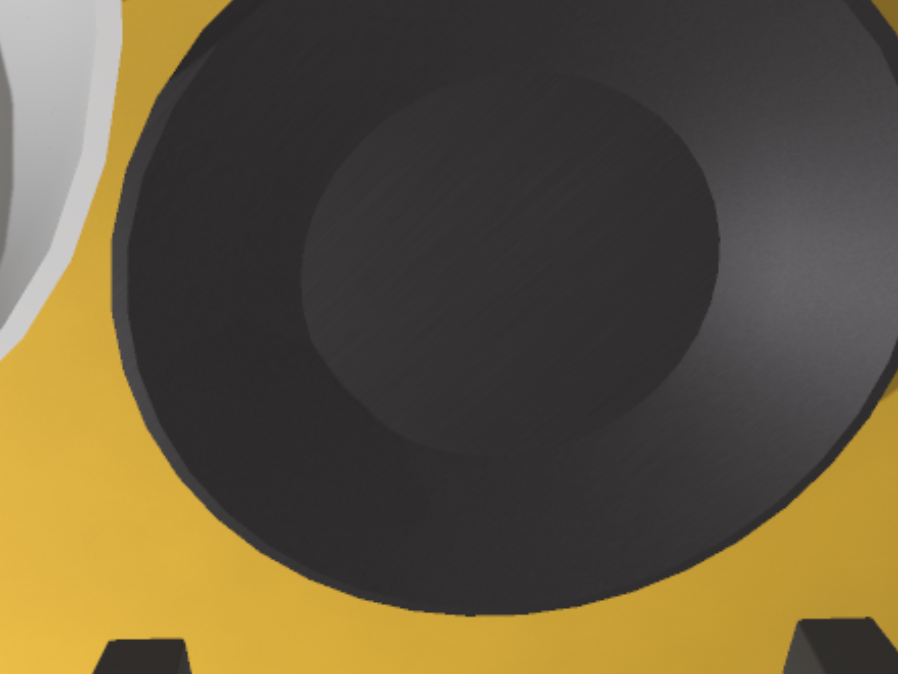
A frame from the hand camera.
[request] how far ahead of the gripper tips is the plate at pixel (521, 270) along its axis
[reply] Around 10.8 cm
[request] In the left-right direction, how far is the plate at pixel (521, 270) from the fingers?
[reply] 1.7 cm right
[request] Tell me the distance from the viewpoint to the spot at (19, 52).
[reply] Around 14.8 cm
[request] How far sideways must you move the gripper to be aligned with the spot at (19, 52)?
[reply] 6.9 cm left
